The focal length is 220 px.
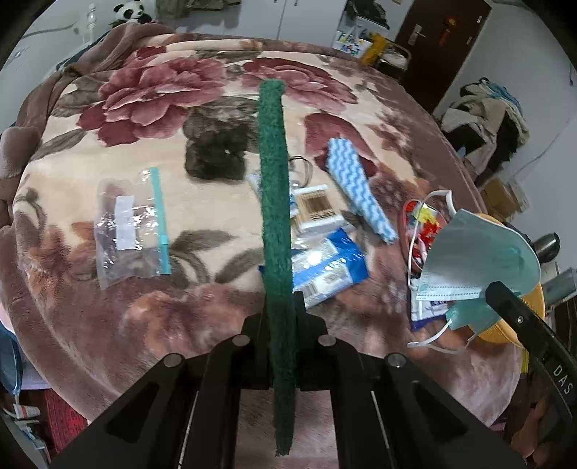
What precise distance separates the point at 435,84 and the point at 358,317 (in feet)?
8.719

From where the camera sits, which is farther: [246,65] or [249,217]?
[246,65]

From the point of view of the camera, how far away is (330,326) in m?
0.252

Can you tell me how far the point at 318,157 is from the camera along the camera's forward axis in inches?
16.72

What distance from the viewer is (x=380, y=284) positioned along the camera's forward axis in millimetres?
297

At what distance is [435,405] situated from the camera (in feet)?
0.135

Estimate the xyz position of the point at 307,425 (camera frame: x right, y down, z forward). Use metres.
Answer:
(0.021, 0.209, 0.180)

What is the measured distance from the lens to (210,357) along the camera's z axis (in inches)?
2.64

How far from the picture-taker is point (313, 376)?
0.218 ft

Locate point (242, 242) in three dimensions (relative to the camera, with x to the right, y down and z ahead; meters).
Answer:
(-0.064, 0.011, 0.308)

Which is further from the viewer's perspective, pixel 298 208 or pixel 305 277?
pixel 298 208

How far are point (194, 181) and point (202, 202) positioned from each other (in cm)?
4.1

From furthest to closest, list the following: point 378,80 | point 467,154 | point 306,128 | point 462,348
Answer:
point 467,154, point 378,80, point 306,128, point 462,348

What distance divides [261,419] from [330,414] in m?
0.078

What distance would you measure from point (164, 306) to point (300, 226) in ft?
0.671

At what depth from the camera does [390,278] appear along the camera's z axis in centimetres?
30.7

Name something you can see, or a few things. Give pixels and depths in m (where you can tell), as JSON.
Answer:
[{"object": "clear zip bag", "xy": [132, 228]}, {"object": "blue-and-white wavy cloth", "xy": [357, 187], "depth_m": 0.337}, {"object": "dark scrunchie", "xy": [215, 155], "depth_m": 0.296}, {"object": "cotton swab pack", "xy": [317, 210], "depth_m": 0.317}]

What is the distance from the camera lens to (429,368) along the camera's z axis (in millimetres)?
235
